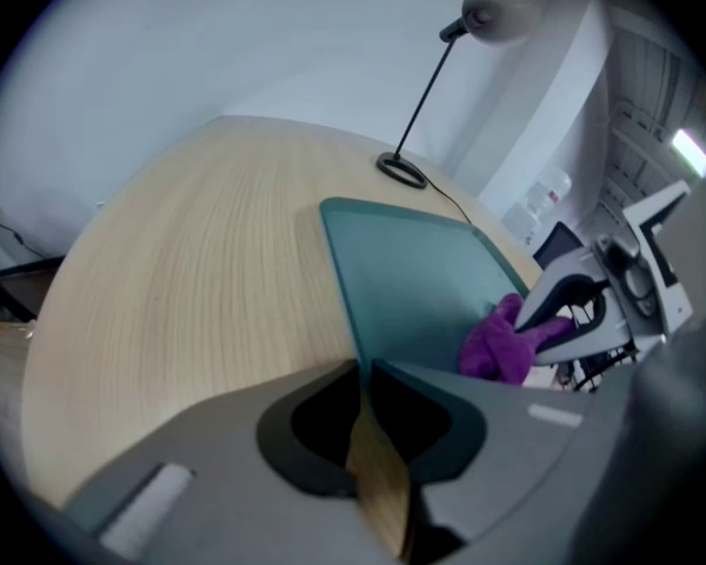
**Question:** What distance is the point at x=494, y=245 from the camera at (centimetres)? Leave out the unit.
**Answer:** 29.3

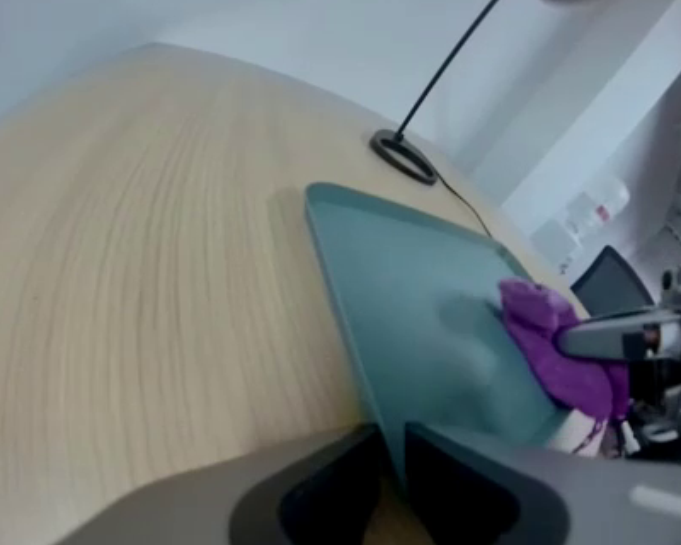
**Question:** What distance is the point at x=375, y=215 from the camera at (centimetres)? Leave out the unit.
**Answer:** 24.8

